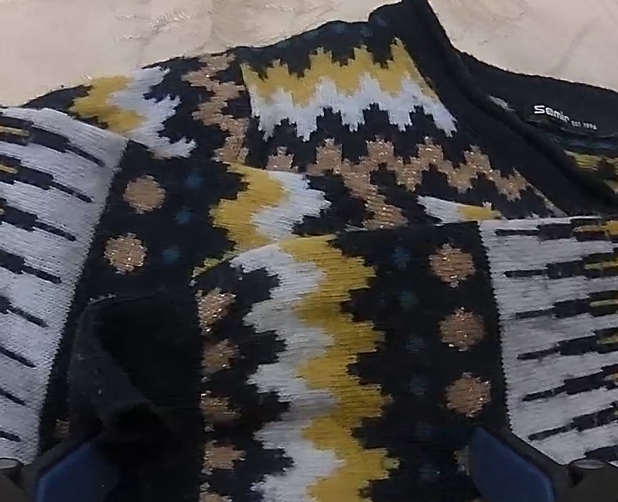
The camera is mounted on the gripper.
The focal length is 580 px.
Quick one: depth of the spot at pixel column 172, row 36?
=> 20.0 cm.
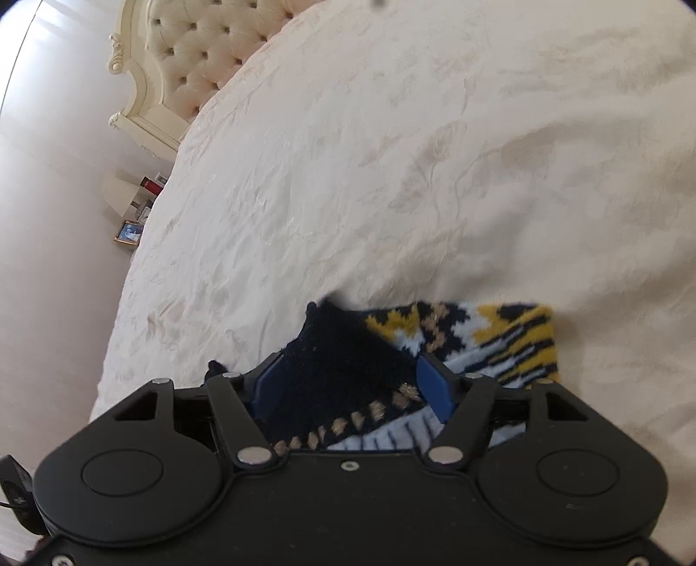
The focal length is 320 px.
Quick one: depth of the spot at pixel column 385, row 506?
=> 4.5 cm.
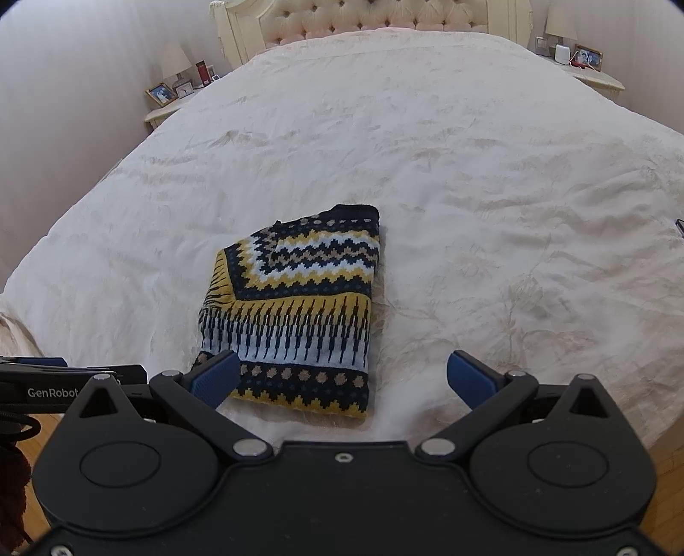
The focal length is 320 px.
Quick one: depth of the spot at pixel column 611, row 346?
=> 25.8 cm.
